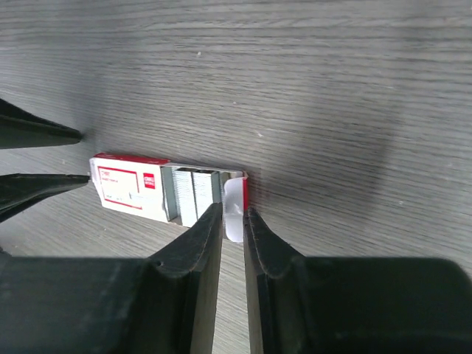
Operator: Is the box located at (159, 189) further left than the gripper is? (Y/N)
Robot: Y
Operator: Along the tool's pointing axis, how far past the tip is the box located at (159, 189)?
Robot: 25 mm
